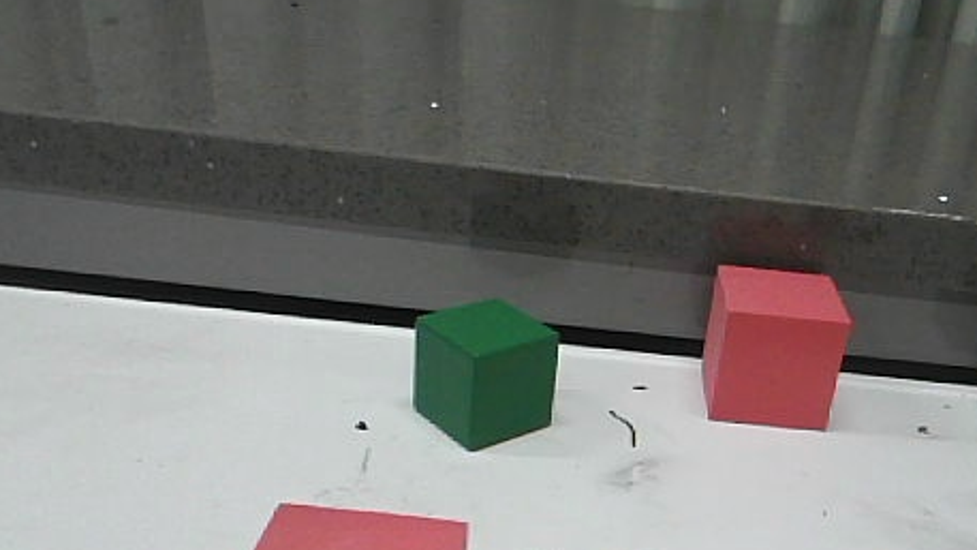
1. Suppose the pink cube seen at (781,322) leans over sideways onto the green cube seen at (482,354). Which side of the pink cube seen at (781,322) should be propped, right or left, camera's view?
Left
2. If a detector's box slid from the green cube seen at (482,354) onto the pink cube seen at (781,322) by mistake, did it slide left or right?
Right
